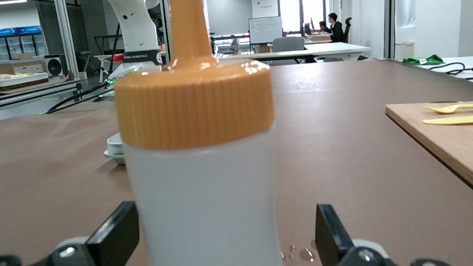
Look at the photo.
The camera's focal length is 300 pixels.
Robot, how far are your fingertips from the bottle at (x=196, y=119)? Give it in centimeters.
10

